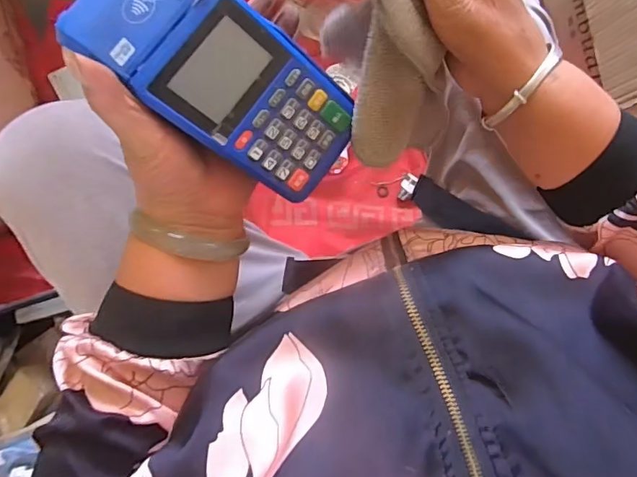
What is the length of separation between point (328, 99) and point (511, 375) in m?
0.188

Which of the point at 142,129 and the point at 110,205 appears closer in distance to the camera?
the point at 142,129

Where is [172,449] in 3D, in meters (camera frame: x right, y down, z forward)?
(-0.063, 0.094, 0.241)

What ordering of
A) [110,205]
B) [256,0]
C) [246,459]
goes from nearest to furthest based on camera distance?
[246,459], [256,0], [110,205]

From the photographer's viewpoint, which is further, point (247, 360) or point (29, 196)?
point (29, 196)

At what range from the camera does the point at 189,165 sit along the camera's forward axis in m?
0.284

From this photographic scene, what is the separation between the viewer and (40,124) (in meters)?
0.361

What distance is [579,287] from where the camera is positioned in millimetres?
230

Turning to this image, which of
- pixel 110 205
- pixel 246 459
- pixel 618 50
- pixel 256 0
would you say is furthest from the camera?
pixel 618 50

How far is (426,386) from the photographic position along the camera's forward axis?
0.224 meters

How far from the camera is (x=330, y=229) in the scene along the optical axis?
2.758 feet

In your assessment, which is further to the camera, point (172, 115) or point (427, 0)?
point (172, 115)

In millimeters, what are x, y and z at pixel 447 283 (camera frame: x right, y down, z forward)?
(65, 22, 230)

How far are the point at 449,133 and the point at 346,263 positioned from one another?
0.546 ft

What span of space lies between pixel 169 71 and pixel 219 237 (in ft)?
0.368

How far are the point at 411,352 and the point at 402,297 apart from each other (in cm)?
2.7

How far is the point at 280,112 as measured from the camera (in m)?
0.281

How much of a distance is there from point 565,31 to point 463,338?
2.361 feet

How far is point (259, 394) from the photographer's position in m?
0.251

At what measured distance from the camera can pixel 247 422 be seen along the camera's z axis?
0.783 ft

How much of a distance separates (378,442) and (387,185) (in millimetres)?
655

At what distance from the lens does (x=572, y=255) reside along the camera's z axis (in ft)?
0.781

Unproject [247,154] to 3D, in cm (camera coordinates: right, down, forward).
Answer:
(-3.9, -5.1, 28.2)
